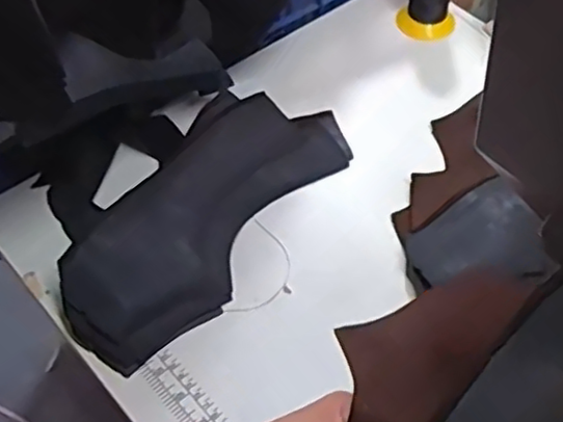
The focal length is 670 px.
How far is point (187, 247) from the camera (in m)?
0.556
